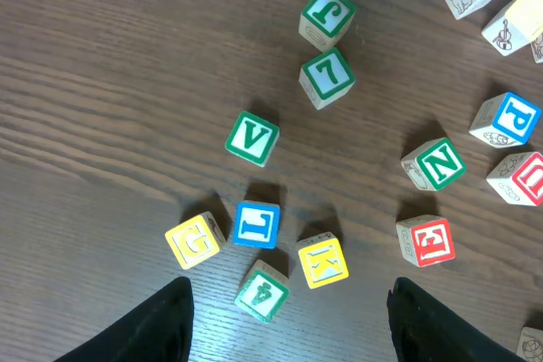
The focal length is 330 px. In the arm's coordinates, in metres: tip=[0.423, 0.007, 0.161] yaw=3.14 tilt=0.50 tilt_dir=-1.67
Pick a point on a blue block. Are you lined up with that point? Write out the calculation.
Blue block: pixel (258, 215)
Where the gripper would land: (276, 236)
Offset right in the picture ≈ -0.013 m
Offset up in the picture ≈ 0.015 m
Picture right, in the arm's axes = (cos(yaw), sin(yaw)) = (cos(3.14), sin(3.14)) = (-1.000, 0.002)
Picture up, in the arm's axes = (-sin(yaw), cos(yaw)) = (-0.002, -1.000)
Move = offset right * picture right + offset up * picture up = -0.013 * (-1.000, 0.002) + 0.015 * (-0.002, -1.000) = (0.013, -0.015) m
New position = tip + move = (0.423, 0.007) + (0.013, -0.015) = (0.436, -0.008) m
Length of the move = sqrt(0.013^2 + (-0.015)^2) = 0.01985 m
Lined up (within 0.02 m)? 0.01985 < 0.02, so yes
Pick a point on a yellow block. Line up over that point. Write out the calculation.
Yellow block: pixel (321, 255)
Where the gripper would land: (276, 236)
Offset right in the picture ≈ 0.032 m
Offset up in the picture ≈ -0.014 m
Picture right, in the arm's axes = (cos(yaw), sin(yaw)) = (cos(3.14), sin(3.14)) = (-1.000, 0.002)
Picture up, in the arm's axes = (-sin(yaw), cos(yaw)) = (-0.002, -1.000)
Move = offset right * picture right + offset up * picture up = 0.032 * (-1.000, 0.002) + (-0.014) * (-0.002, -1.000) = (-0.032, 0.014) m
New position = tip + move = (0.423, 0.007) + (-0.032, 0.014) = (0.391, 0.021) m
Length of the move = sqrt((-0.032)^2 + 0.014^2) = 0.035 m
Lined up before moving (within 0.02 m)? 0.035 >= 0.02, so no
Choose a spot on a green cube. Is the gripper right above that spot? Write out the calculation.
Green cube: pixel (253, 136)
Where the gripper would land: (276, 236)
Offset right in the picture ≈ -0.017 m
Offset up in the picture ≈ 0.071 m
Picture right, in the arm's axes = (cos(yaw), sin(yaw)) = (cos(3.14), sin(3.14)) = (-1.000, 0.002)
Picture up, in the arm's axes = (-sin(yaw), cos(yaw)) = (-0.002, -1.000)
Move = offset right * picture right + offset up * picture up = -0.017 * (-1.000, 0.002) + 0.071 * (-0.002, -1.000) = (0.017, -0.071) m
New position = tip + move = (0.423, 0.007) + (0.017, -0.071) = (0.440, -0.064) m
Length of the move = sqrt(0.017^2 + (-0.071)^2) = 0.073 m
Lined up (within 0.02 m)? 0.073 >= 0.02, so no
